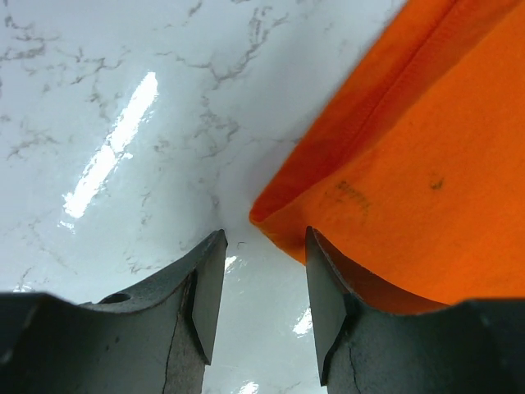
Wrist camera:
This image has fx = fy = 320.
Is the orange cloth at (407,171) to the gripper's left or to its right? right
